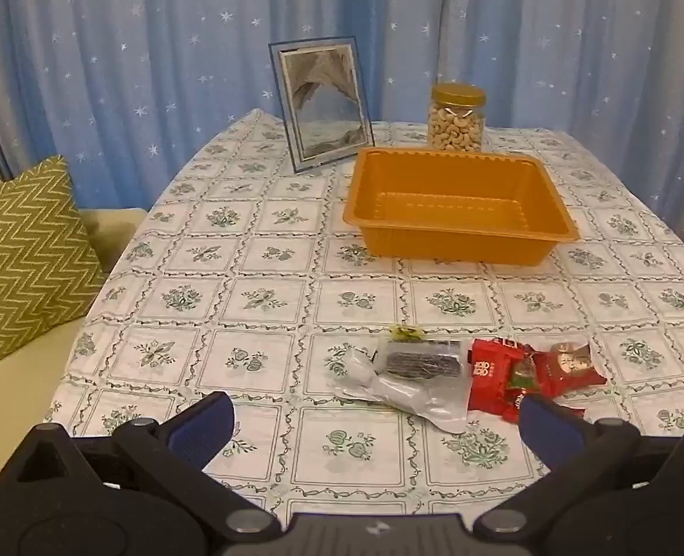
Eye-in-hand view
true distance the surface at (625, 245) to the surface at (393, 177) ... 359 mm.
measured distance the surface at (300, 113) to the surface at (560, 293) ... 477 mm.
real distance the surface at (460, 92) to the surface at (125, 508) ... 723 mm.
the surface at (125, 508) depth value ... 58 mm.
